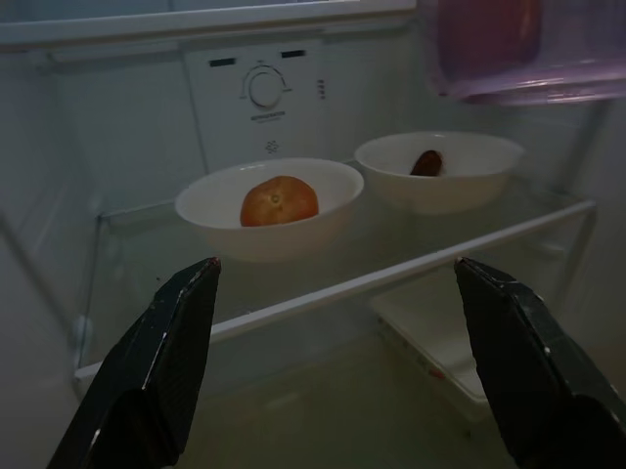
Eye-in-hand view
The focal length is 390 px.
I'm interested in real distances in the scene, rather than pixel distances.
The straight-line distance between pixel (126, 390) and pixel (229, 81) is 0.44 m.
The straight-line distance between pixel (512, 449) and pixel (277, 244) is 0.23 m.
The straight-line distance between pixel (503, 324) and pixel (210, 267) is 0.07 m.
